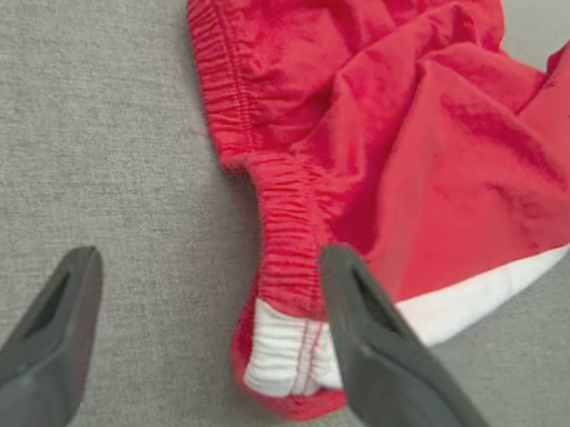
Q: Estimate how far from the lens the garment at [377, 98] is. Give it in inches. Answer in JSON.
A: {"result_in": 9.1}
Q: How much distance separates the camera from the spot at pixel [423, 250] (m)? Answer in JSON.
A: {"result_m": 0.211}
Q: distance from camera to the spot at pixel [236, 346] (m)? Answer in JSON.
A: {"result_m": 0.167}
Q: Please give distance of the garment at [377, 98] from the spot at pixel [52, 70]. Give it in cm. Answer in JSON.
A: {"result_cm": 12.8}
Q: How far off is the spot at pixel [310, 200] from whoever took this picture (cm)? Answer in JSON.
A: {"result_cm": 16.4}
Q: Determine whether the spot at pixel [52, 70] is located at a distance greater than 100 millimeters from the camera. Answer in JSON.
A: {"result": true}
